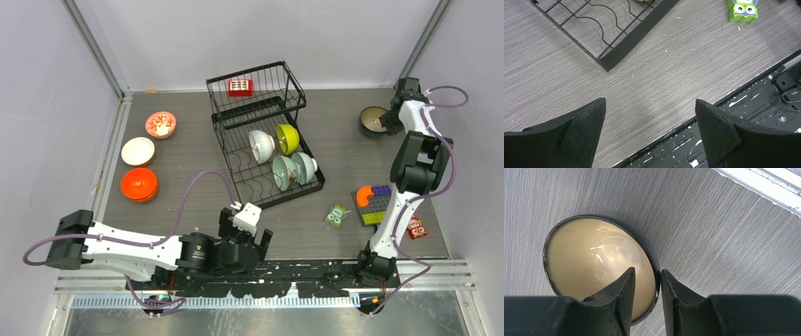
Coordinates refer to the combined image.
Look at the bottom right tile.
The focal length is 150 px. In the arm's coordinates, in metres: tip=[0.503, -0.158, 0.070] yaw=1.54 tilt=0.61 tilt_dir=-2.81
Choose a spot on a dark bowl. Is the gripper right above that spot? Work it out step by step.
Dark bowl: pixel (598, 263)
Going straight down, the gripper lands at: (658, 255)
Offset right in the image ≈ -0.069 m
Offset up in the image ≈ -0.005 m
Image right, in the arm's axes = (cos(yaw), sin(yaw)) = (cos(1.54), sin(1.54)) = (0.031, 1.000)
Image up, in the arm's axes = (-sin(yaw), cos(yaw)) = (-1.000, 0.031)
Move = offset right × image right + offset up × image up = -0.069 × (0.031, 1.000) + (-0.005) × (-1.000, 0.031) = (0.003, -0.069) m
Goal = tip + move = (0.503, -0.158) + (0.003, -0.069) = (0.506, -0.227) m
Length of the move = √(0.003² + (-0.069)²) = 0.069 m
Lined up (within 0.02 m)? 0.069 ≥ 0.02, so no
